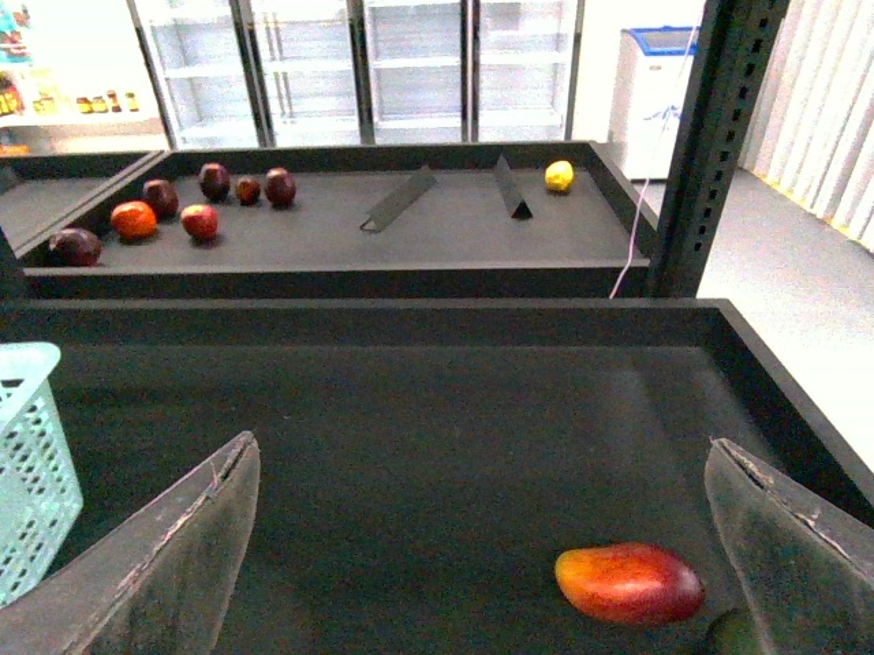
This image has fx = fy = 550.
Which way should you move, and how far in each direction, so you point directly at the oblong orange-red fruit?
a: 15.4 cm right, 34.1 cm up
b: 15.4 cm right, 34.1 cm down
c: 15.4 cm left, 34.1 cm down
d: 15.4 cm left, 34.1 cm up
b: 15.4 cm right, 34.1 cm down
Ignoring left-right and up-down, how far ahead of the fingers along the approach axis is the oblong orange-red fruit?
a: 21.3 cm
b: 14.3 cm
a: 21.3 cm
